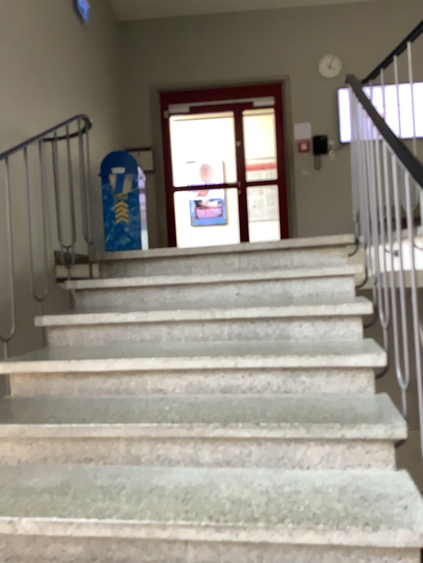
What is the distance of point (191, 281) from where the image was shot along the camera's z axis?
2.47 metres

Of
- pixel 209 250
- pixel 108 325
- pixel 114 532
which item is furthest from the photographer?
pixel 209 250

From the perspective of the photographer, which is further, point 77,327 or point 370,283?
point 77,327

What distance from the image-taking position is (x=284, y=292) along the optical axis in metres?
2.33

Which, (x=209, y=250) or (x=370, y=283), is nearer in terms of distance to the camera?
(x=370, y=283)

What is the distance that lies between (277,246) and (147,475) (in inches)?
61.9

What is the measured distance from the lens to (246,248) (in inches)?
106

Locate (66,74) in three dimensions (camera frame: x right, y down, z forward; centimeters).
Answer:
(-123, -171, 392)

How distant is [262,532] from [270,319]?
3.33ft

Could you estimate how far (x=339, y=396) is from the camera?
165 cm

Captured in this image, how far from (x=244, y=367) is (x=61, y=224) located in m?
2.18

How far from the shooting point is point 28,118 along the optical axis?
3160mm

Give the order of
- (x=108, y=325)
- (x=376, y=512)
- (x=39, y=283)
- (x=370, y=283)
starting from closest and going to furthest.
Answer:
(x=376, y=512) → (x=370, y=283) → (x=108, y=325) → (x=39, y=283)

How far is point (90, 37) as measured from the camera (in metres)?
4.59

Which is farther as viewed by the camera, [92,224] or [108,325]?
[92,224]

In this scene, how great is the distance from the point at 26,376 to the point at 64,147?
84.3 inches

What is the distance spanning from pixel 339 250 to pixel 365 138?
633 mm

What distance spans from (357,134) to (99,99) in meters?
3.34

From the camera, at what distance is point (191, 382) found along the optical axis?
1.88 metres

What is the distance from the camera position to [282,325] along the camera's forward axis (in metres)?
2.09

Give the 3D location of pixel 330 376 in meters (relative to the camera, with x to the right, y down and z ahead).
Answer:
(0.46, 0.39, 1.77)

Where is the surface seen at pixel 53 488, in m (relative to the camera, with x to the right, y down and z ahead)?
(-0.49, 0.67, 1.44)

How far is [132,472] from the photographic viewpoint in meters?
1.51
